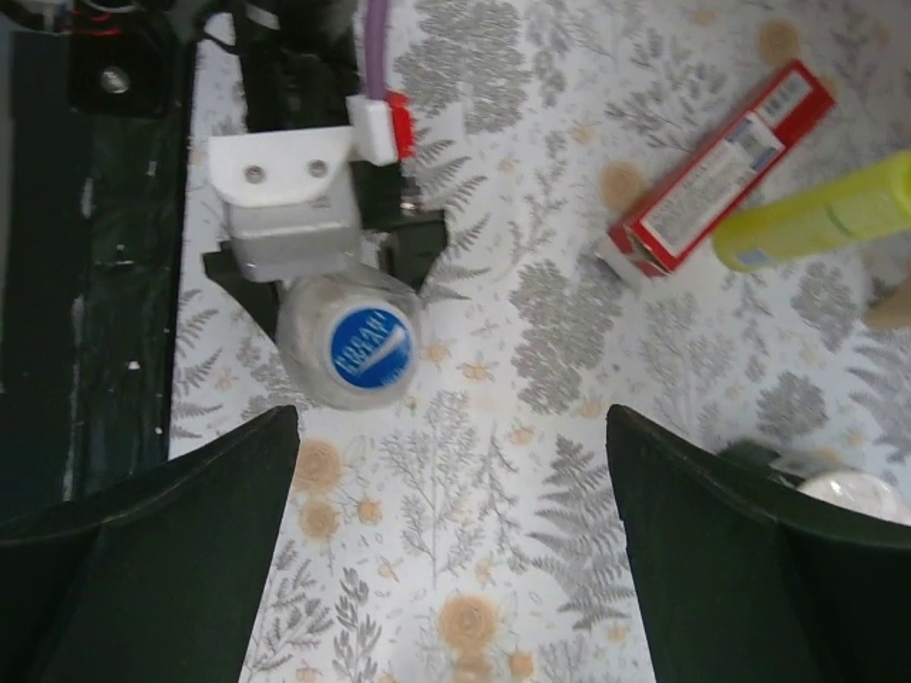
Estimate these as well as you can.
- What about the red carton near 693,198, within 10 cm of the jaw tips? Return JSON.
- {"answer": false}
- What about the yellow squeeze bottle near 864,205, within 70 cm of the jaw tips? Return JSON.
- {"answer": true}
